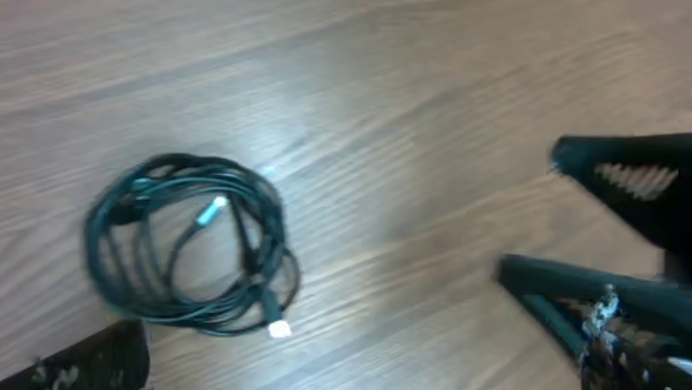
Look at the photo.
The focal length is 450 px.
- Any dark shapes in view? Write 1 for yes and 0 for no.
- 1
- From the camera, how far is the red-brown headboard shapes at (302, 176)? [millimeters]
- Not in the image
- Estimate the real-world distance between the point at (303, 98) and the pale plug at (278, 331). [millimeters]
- Approx. 213 millimetres
